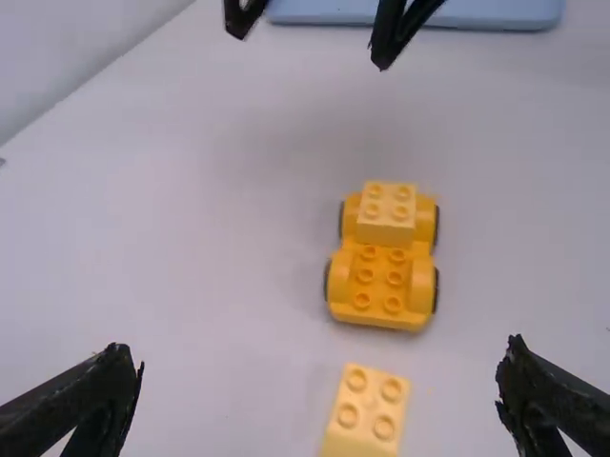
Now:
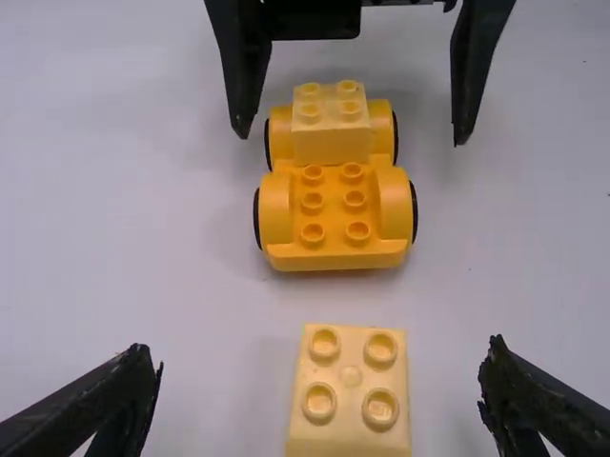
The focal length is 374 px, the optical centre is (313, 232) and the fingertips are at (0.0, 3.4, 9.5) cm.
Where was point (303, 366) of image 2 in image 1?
[342, 389]
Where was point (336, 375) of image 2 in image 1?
[361, 400]
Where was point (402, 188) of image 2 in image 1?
[428, 277]
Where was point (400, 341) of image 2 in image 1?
[406, 387]
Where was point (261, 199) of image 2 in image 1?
[331, 270]
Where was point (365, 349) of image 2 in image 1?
[382, 388]
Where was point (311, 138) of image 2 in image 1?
[369, 229]
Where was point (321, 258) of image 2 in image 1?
[365, 318]
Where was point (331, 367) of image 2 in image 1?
[359, 395]
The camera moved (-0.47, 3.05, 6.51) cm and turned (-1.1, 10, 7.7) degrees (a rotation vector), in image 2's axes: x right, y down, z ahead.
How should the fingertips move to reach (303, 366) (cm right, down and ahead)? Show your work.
In image 1: (342, 389)
Lens distortion: small, but there's too little parallax to triangulate reliably
Depth by eye ≈ 10.8 cm
Right of the camera = (x - centre x) · depth / focal length = (303 - 313) · 10.8 / 374 = -0.3 cm
Down from the camera = (y - centre y) · depth / focal length = (366 - 232) · 10.8 / 374 = 3.9 cm
Offset = (right, down, depth) - fingertips = (-0.3, 3.9, 10.8) - (0.0, 3.4, 9.5) = (-0.3, 0.5, 1.3) cm
Would the fingertips close on that exact spot? maybe
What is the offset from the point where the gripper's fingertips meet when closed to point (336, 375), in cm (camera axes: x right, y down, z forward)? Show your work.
In image 1: (361, 400)
Lens distortion: small
Without the rotation = (361, 400) rotated by (1.1, -10, -7.7) degrees = (317, 386)
Disparity in x = 317 - 336 = -19 px
Pixels from centre = 317 - 313 = 4 px
Depth = (focal length · move right - pixels from centre · move ahead) / disparity = (374 · (-0.47) - 4 · 6.51) / (-19) = (-175.78 - 26.04) / (-19) = -201.82 / (-19) = 10.6 cm
Right of the camera = (x - centre x) · depth / focal length = (336 - 313) · 10.6 / 374 = 0.7 cm
Down from the camera = (y - centre y) · depth / focal length = (375 - 232) · 10.6 / 374 = 4.1 cm
Offset = (right, down, depth) - fingertips = (0.7, 4.1, 10.6) - (0.0, 3.4, 9.5) = (0.7, 0.7, 1.1) cm
Would the fingertips close on that exact spot? maybe
